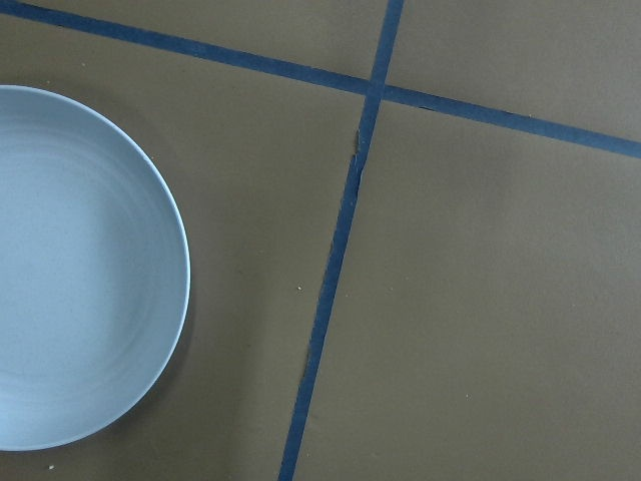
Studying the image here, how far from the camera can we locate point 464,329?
318 millimetres

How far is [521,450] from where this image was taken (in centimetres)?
32.2

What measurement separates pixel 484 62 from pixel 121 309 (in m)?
0.292

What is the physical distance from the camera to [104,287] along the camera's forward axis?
1.013 feet

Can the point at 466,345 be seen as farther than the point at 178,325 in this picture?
Yes

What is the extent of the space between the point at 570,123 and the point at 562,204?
2.14 inches

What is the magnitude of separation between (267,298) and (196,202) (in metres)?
0.080

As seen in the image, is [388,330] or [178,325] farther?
[388,330]

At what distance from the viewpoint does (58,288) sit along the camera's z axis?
1.012 feet

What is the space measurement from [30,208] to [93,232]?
0.044 metres

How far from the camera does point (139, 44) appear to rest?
0.307 m

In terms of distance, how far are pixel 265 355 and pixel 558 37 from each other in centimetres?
29.0

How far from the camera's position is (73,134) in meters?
0.296

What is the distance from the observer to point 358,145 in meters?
0.311

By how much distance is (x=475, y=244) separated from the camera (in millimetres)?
315

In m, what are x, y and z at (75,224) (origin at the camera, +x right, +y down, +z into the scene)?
(-0.163, -0.009, 0.307)

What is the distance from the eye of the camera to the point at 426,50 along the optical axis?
0.307 m

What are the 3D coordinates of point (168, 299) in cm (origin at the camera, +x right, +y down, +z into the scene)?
(-10.0, 3.9, 30.2)

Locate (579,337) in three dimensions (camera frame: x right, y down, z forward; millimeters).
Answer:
(177, 68, 318)

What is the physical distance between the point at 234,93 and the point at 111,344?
0.610 ft
